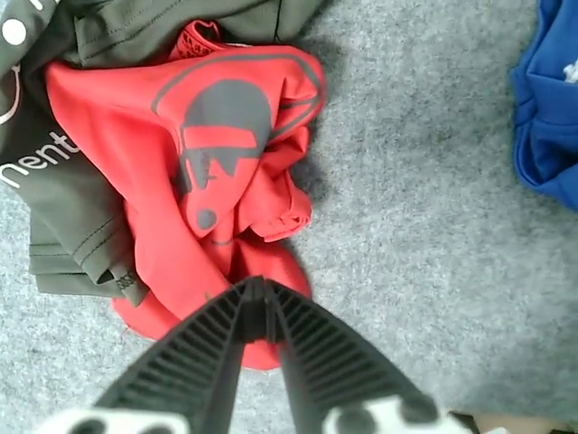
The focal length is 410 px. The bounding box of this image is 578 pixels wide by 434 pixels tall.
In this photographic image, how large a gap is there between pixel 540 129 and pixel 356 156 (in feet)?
0.294

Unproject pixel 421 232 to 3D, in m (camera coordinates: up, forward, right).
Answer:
(-0.008, 0.226, 0.074)

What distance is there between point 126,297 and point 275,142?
0.115 m

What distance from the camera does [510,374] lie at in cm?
22.4

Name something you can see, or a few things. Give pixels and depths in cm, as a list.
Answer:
- olive shirt (64, 190): 20.8 cm
- red shirt (208, 153): 17.4 cm

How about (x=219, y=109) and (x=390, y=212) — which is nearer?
(x=219, y=109)

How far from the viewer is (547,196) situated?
0.691 ft

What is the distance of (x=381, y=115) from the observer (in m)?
0.223

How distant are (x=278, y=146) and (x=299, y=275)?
0.075 meters

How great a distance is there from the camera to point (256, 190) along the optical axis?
18.9 centimetres

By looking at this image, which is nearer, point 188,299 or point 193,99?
point 193,99

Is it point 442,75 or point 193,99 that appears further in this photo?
point 442,75

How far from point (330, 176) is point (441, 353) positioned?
11.7cm

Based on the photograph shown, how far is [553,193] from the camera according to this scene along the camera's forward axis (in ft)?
0.665

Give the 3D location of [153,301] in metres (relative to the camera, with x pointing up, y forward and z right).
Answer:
(-0.049, 0.240, -0.079)

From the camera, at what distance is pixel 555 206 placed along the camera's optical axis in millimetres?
210

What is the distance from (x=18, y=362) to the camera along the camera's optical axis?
29.2 cm

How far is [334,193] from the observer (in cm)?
23.2
